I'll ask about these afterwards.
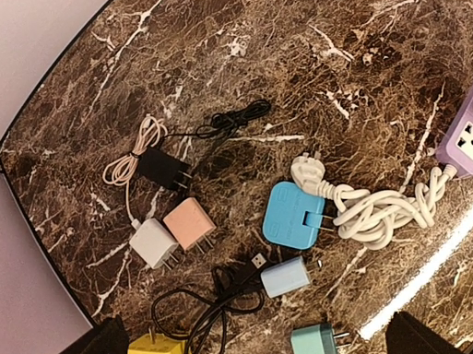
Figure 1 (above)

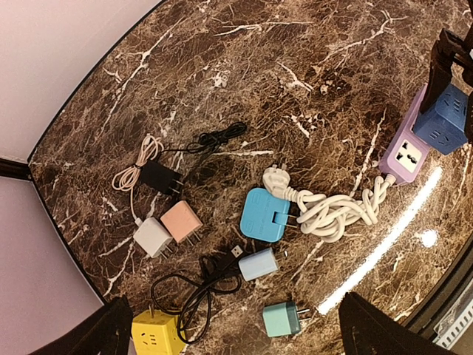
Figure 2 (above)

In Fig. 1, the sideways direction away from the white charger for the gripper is right.
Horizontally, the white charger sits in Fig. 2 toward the left.
